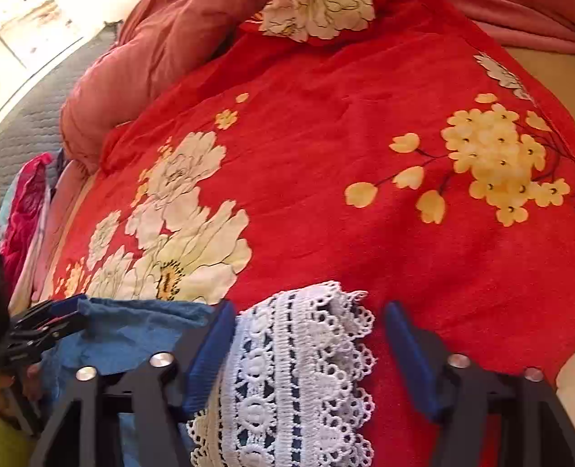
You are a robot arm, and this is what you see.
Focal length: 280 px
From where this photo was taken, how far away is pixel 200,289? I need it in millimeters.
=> 184
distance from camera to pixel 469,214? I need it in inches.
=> 4.4
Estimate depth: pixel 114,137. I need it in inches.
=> 21.0
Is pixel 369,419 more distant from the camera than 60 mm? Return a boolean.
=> True
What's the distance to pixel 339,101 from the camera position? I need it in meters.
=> 0.203
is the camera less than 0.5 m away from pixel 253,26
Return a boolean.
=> True
